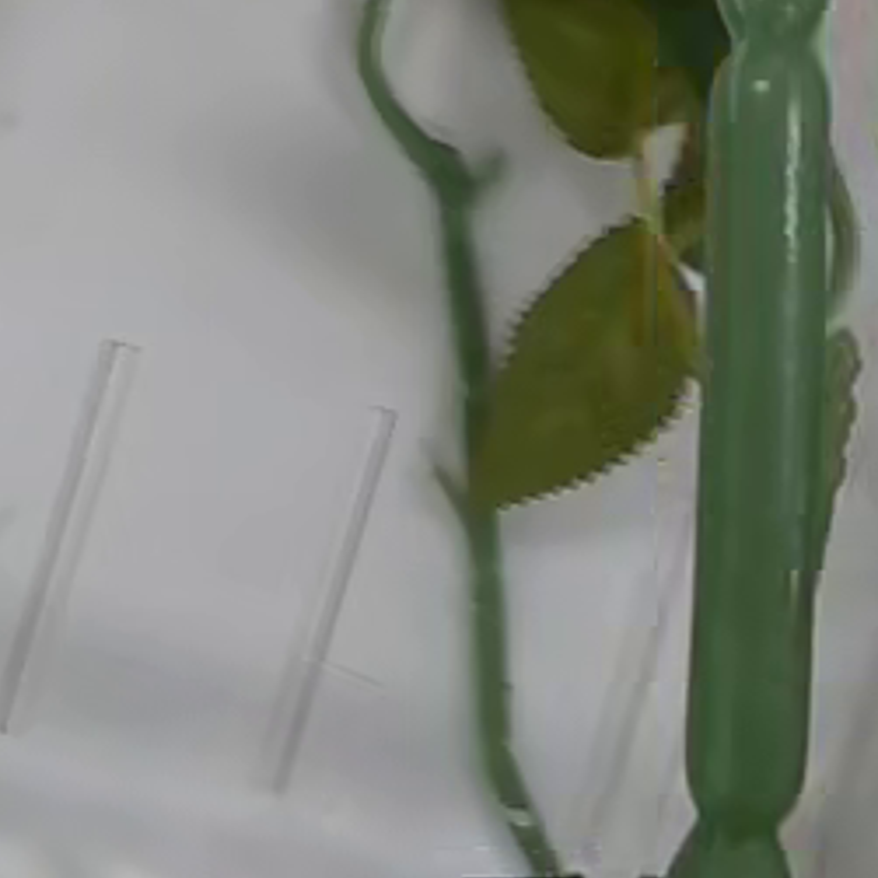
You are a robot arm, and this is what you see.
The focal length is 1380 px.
true width of the big leaf @ (617,348): 28 mm
